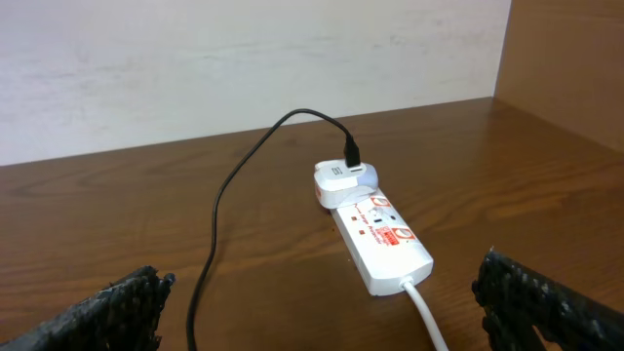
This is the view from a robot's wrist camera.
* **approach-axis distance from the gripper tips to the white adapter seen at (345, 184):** 23.4 cm
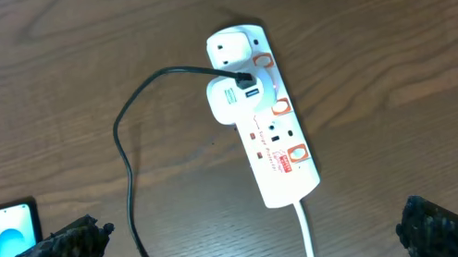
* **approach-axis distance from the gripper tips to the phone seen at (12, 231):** 21.5 cm
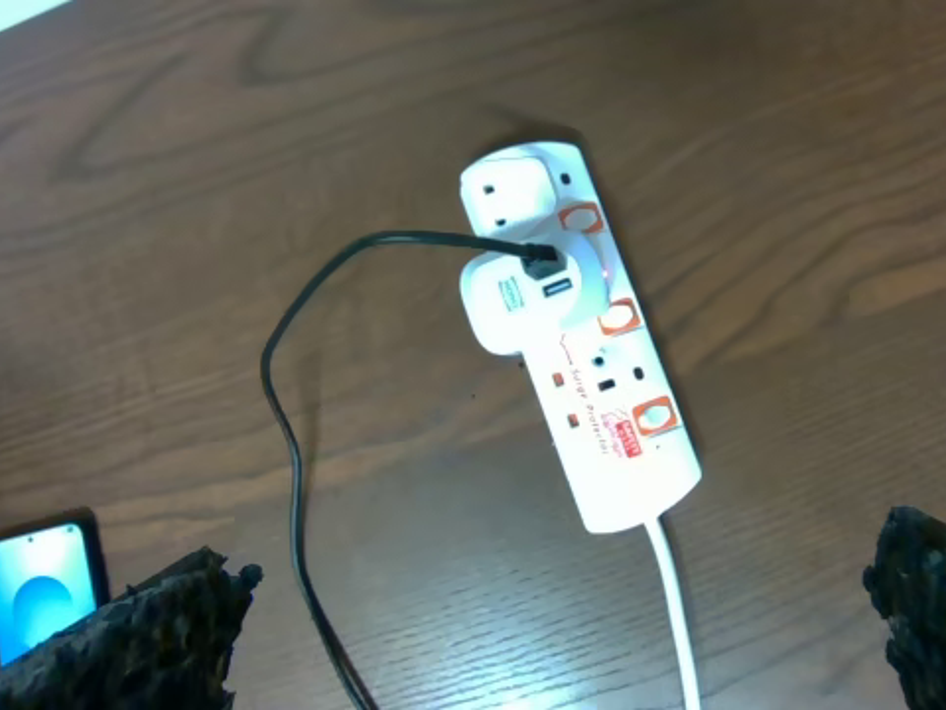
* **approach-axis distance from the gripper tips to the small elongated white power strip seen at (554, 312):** 20.7 cm
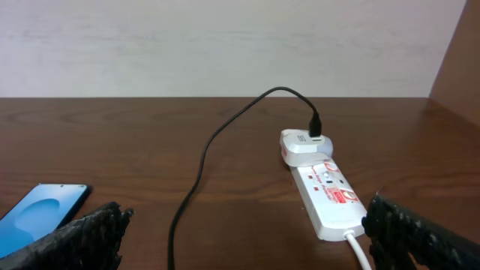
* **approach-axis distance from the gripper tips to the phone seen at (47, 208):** 15.5 cm
